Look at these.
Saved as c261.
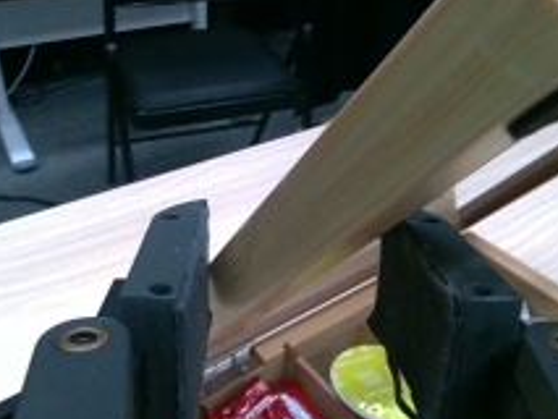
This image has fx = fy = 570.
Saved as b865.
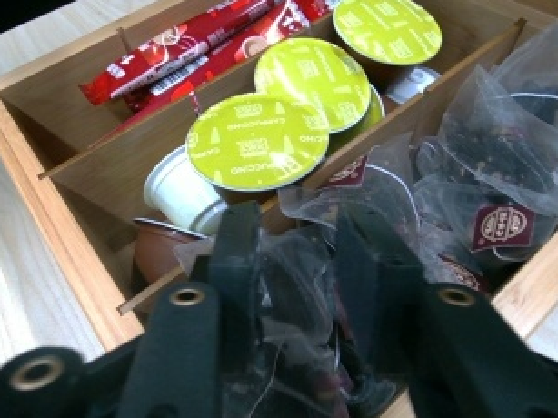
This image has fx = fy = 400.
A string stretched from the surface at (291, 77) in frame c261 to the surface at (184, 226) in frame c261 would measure 124.4 centimetres.
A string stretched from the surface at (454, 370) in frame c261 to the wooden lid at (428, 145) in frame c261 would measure 3.2 centimetres.
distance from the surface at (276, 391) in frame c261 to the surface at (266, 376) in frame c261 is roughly 1.2 centimetres
